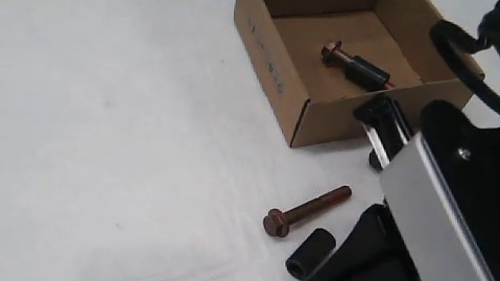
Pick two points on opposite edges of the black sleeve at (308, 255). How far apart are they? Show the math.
Actual size ≈ 3.8 cm
Edge pixels: (290, 274), (330, 234)
Apparent size = √((330 - 290)² + (274 - 234)²) = 57 px
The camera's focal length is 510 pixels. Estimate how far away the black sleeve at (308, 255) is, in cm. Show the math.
Distance = focal length · actual size / apparent size = 510 · 3.8 / 57 = 34.0 cm
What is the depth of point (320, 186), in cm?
37.7
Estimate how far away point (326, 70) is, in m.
0.444
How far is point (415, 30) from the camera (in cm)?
44.9
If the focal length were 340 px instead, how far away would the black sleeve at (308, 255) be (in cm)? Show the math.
Distance = focal length · actual size / apparent size = 340 · 3.8 / 57 = 22.7 cm
